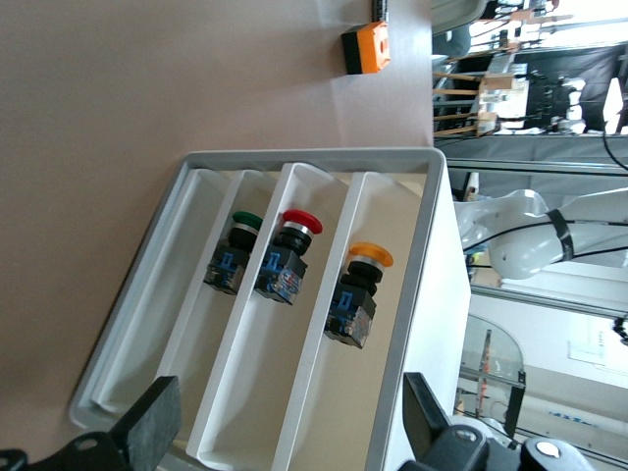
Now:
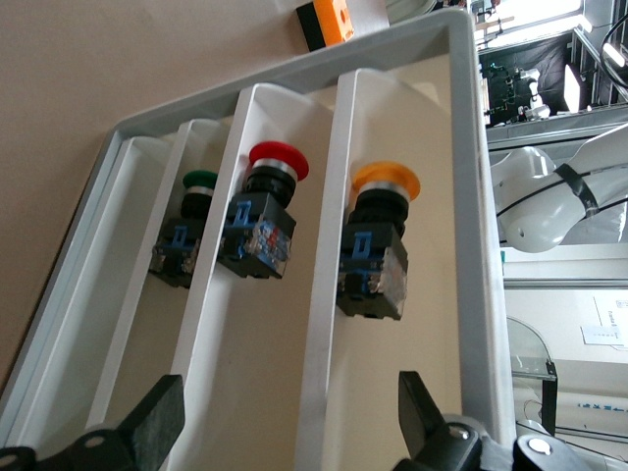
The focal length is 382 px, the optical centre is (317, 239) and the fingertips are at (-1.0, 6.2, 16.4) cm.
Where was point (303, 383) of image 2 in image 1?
[295, 381]
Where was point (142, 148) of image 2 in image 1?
[204, 177]
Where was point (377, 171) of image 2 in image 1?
[366, 248]
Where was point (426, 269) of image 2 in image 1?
[385, 317]
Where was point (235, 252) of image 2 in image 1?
[265, 287]
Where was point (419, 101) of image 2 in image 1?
[406, 195]
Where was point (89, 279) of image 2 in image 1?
[160, 272]
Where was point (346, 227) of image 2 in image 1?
[338, 284]
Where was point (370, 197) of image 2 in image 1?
[357, 267]
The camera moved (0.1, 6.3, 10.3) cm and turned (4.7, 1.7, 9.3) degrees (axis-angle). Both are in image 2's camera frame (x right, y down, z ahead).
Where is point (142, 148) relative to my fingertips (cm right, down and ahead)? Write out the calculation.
Match in image 1: (204, 177)
Lens distortion: small
With the camera's turn undone = (204, 177) rotated by (-4.7, -1.7, -9.3) degrees = (187, 228)
Disparity in y = 228 - 148 = 80 px
Pixels from centre = 228 - 239 = -11 px
Depth = (focal length · move down - pixels from centre · move ahead) / disparity = (382 · 6.3 - (-11) · 10.3) / 80 = (2406.6 - (-113.3)) / 80 = 2519.9 / 80 = 31.5 cm
Right of the camera = (x - centre x) · depth / focal length = (142 - 317) · 31.5 / 382 = -14.4 cm
Down from the camera = (y - centre y) · depth / focal length = (148 - 239) · 31.5 / 382 = -7.5 cm
From the fingertips = (right, down, depth) - fingertips = (-14.4, -7.5, 31.5) - (-1.0, 6.2, 16.4) = (-13.4, -13.7, 15.1) cm
Between the fingers? no
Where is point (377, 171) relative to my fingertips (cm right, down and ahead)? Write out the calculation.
Match in image 1: (366, 248)
Lens distortion: small
With the camera's turn undone = (366, 248) rotated by (-4.7, -1.7, -9.3) degrees = (358, 272)
Disparity in y = 272 - 171 = 101 px
Pixels from centre = 272 - 239 = 33 px
Depth = (focal length · move down - pixels from centre · move ahead) / disparity = (382 · 6.3 - 33 · 10.3) / 101 = (2406.6 - 339.9) / 101 = 2066.7 / 101 = 20.5 cm
Right of the camera = (x - centre x) · depth / focal length = (377 - 317) · 20.5 / 382 = 3.2 cm
Down from the camera = (y - centre y) · depth / focal length = (171 - 239) · 20.5 / 382 = -3.6 cm
From the fingertips = (right, down, depth) - fingertips = (3.2, -3.6, 20.5) - (-1.0, 6.2, 16.4) = (4.2, -9.8, 4.1) cm
Between the fingers? no
